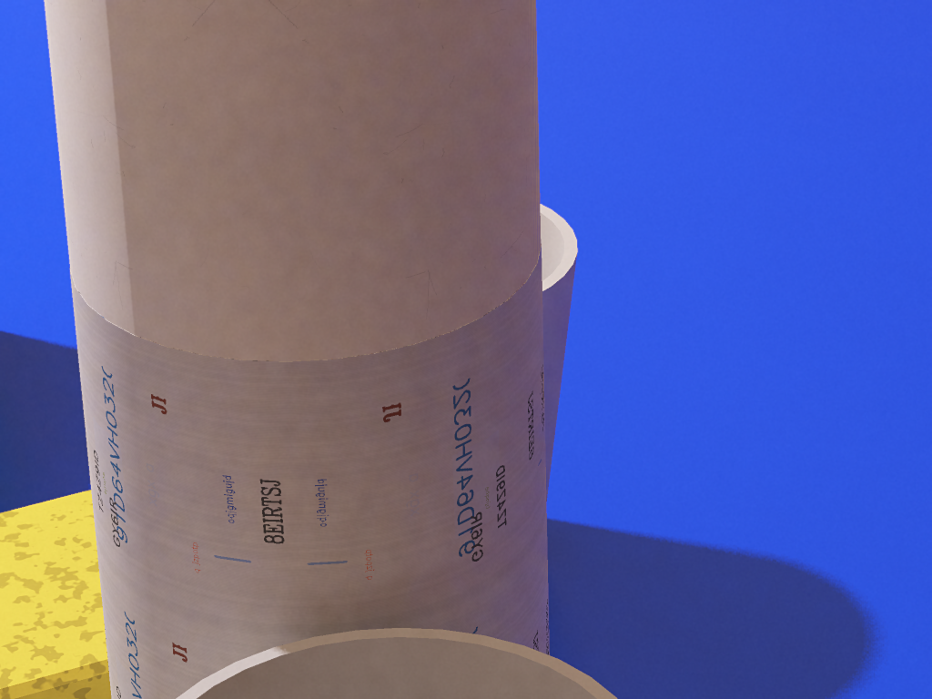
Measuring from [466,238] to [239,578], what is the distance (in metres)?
0.077

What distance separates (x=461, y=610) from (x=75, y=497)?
17.1 centimetres

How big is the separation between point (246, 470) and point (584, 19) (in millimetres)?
529

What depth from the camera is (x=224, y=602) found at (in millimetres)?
610

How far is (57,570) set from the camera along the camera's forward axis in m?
0.737

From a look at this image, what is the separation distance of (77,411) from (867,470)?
0.209m

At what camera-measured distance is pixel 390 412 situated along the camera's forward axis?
591mm

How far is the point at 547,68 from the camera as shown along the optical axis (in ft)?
3.500

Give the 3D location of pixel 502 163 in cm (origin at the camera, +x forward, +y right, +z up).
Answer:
(58.6, 0.7, 3.3)

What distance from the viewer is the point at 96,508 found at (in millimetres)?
632

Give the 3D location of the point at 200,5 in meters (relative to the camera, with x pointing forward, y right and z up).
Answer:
(0.552, -0.044, 0.057)

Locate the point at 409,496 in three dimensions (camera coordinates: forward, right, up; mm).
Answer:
(601, -10, -27)

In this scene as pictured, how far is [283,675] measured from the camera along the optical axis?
0.598m

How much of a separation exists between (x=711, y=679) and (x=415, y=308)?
8.24 inches

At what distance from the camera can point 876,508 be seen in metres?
0.827

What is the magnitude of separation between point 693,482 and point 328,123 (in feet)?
0.984

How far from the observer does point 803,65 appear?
1.063 meters

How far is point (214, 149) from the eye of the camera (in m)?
0.564
